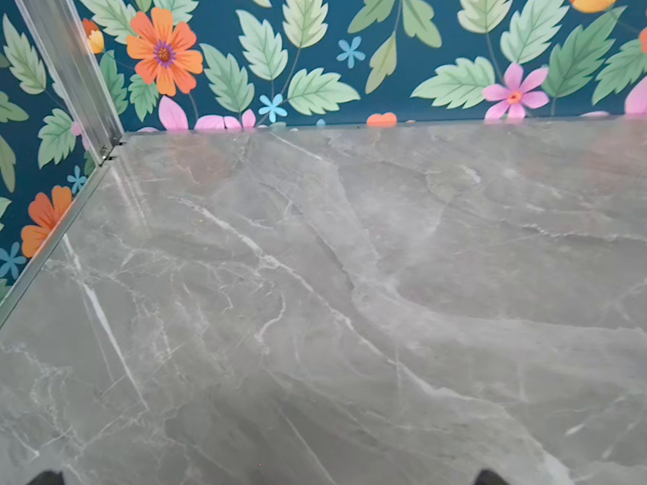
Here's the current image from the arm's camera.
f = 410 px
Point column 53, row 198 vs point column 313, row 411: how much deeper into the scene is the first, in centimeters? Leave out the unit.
18.3
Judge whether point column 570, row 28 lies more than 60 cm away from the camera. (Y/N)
N
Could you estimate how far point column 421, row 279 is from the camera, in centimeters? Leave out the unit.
30.1
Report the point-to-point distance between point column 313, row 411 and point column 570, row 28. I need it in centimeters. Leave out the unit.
39.1
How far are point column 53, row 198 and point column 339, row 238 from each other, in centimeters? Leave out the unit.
32.3
